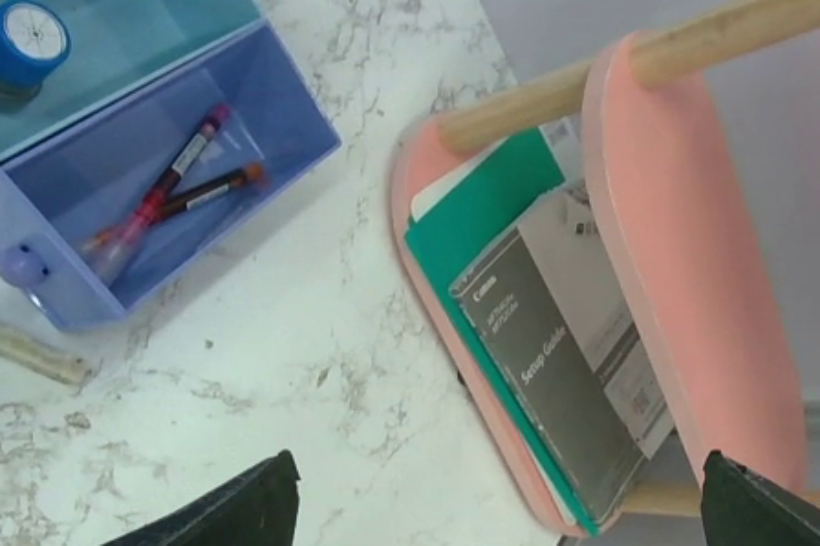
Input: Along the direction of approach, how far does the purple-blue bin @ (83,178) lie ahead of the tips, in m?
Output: about 0.235 meters
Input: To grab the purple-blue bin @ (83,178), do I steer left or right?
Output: left
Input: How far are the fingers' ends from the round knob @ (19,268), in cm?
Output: about 27.5 centimeters
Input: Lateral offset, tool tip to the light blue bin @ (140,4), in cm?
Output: left: 20.0 centimeters
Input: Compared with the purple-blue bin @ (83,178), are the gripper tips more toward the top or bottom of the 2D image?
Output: bottom
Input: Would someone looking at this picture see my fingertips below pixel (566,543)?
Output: no
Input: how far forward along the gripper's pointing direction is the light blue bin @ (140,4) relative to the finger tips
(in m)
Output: about 0.333 meters
